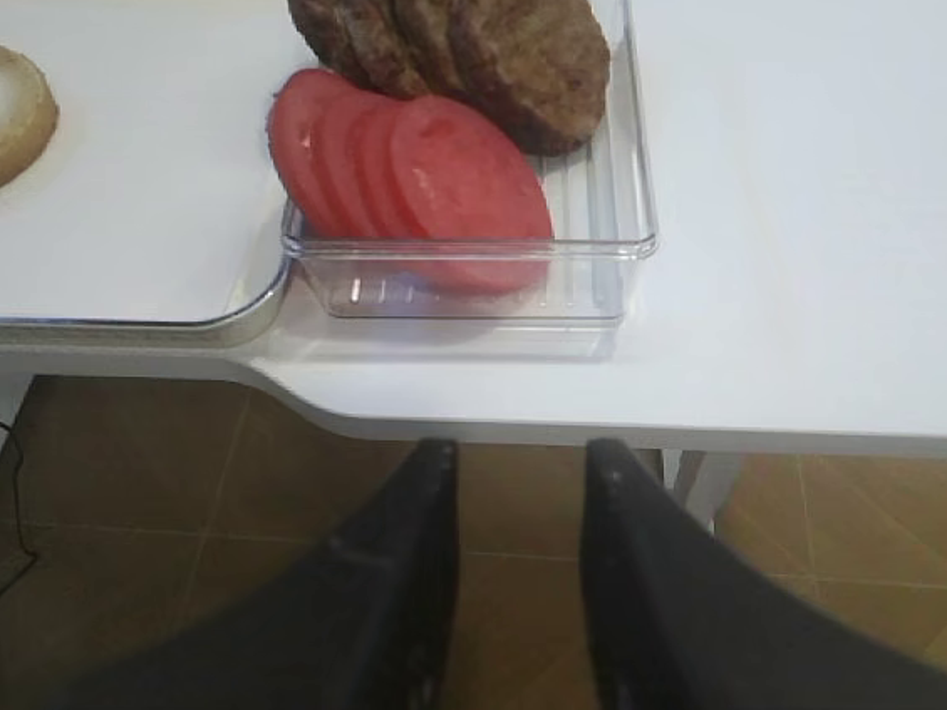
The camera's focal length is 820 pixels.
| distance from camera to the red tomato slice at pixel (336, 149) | 0.30 m |
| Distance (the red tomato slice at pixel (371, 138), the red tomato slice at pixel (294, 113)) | 0.03 m |
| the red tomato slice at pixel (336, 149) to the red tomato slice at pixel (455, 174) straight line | 0.05 m |
